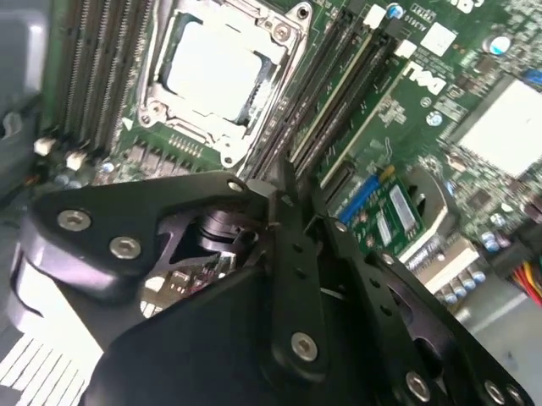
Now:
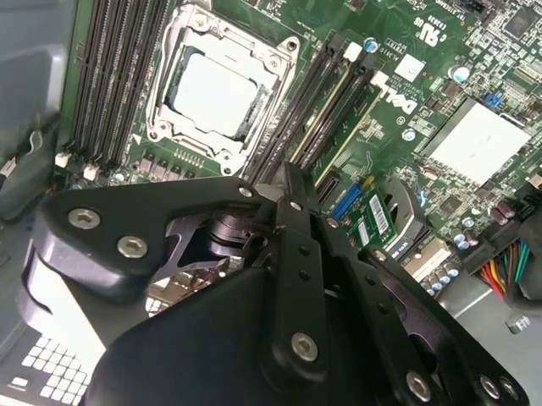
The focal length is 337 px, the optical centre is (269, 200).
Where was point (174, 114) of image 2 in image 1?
[168, 94]
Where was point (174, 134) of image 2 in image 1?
[168, 118]
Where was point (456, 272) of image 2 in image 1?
[482, 276]
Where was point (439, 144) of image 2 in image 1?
[468, 129]
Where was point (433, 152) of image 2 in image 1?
[461, 139]
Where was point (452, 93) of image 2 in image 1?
[487, 69]
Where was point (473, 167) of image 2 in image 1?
[506, 158]
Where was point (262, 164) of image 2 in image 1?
[267, 152]
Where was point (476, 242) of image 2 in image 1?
[507, 242]
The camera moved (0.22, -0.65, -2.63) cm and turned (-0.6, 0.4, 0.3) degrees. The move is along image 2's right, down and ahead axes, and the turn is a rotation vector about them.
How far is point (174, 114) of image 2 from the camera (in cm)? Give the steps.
Same point in image 1: (168, 94)
Lens distortion: small
With the camera's turn undone = (168, 94) rotated by (0.6, -0.4, -0.3) degrees = (165, 90)
Disparity in y = 90 - 114 = -24 px
Pixels from centre = 90 - 200 = -110 px
Depth = (focal length * move down - pixels from centre * move ahead) / disparity = (337 * (-0.65) - (-110) * (-2.63)) / (-24) = (-219.05 - 289.3) / (-24) = -508.35 / (-24) = 21.2 cm
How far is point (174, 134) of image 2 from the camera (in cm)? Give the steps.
Same point in image 1: (168, 118)
Lens distortion: small
With the camera's turn undone = (168, 118) rotated by (0.6, -0.4, -0.3) degrees = (165, 115)
Disparity in y = 115 - 134 = -19 px
Pixels from centre = 115 - 200 = -85 px
Depth = (focal length * move down - pixels from centre * move ahead) / disparity = (337 * (-0.65) - (-85) * (-2.63)) / (-19) = (-219.05 - 223.55) / (-19) = -442.6 / (-19) = 23.3 cm
